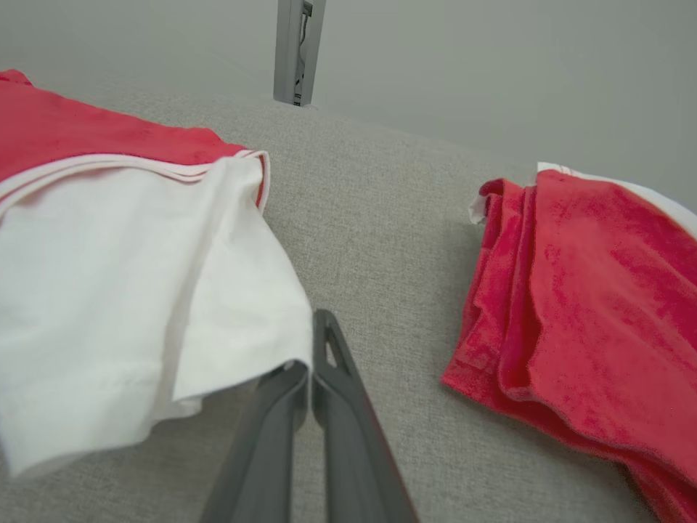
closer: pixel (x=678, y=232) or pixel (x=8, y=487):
pixel (x=8, y=487)
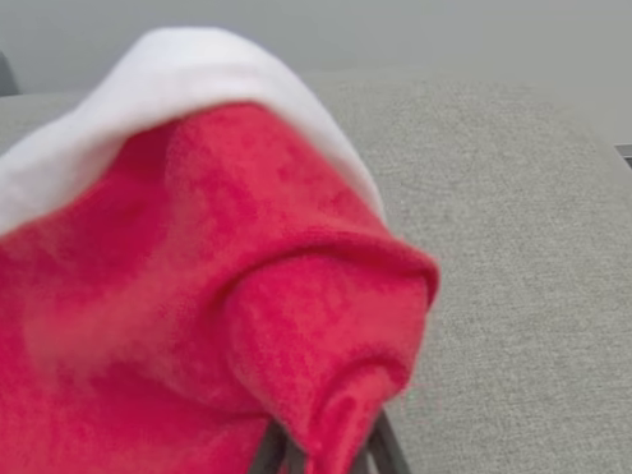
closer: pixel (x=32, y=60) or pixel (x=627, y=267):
pixel (x=627, y=267)
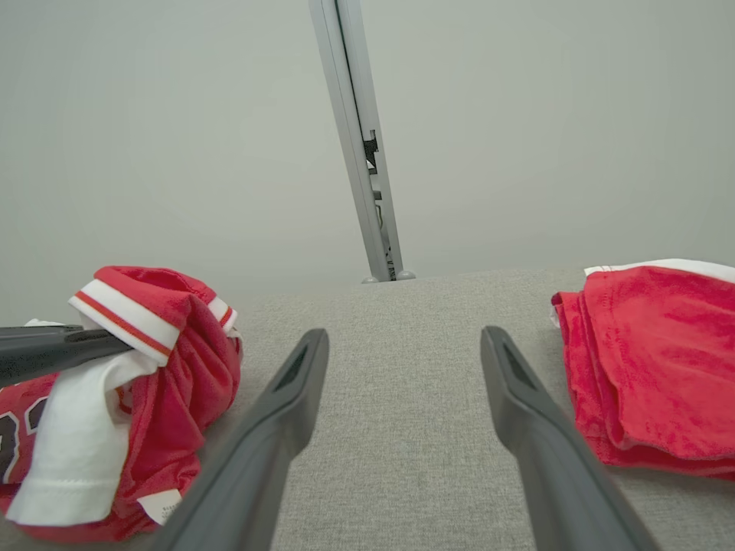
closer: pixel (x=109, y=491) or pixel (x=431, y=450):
pixel (x=109, y=491)
